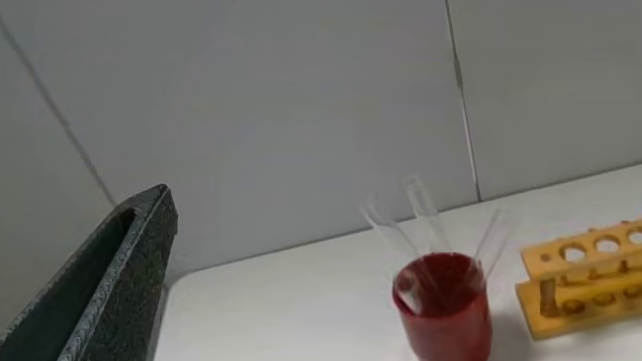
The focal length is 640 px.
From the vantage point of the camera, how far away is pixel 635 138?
0.69 metres

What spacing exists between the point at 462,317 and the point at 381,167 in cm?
25.2

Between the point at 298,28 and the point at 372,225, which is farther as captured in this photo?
the point at 372,225

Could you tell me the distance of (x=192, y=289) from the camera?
31.07 inches

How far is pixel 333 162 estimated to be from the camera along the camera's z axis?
72.3 centimetres

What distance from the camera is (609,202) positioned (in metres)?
0.68

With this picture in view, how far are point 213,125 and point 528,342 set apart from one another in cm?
39.3

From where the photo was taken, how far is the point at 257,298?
73.9 cm

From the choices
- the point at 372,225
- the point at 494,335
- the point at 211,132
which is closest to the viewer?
the point at 494,335

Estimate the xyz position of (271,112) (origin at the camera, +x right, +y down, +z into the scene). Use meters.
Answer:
(-0.050, -0.071, 0.688)

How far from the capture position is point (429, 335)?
0.53 meters

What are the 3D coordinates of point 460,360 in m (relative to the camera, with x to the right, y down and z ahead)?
(0.124, 0.159, 0.546)

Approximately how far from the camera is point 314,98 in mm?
678

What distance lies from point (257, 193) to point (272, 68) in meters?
0.16

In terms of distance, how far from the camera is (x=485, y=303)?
1.744 ft

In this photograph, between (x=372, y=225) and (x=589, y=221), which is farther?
(x=372, y=225)

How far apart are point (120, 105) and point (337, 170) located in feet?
0.79

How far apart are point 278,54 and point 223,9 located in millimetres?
67

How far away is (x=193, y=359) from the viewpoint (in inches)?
27.15

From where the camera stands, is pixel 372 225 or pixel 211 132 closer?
pixel 211 132

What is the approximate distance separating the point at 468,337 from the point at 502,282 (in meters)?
0.13

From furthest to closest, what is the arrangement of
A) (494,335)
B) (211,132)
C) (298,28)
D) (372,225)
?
(372,225) > (211,132) > (298,28) > (494,335)

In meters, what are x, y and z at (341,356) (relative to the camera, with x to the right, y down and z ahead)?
(0.022, 0.176, 0.629)
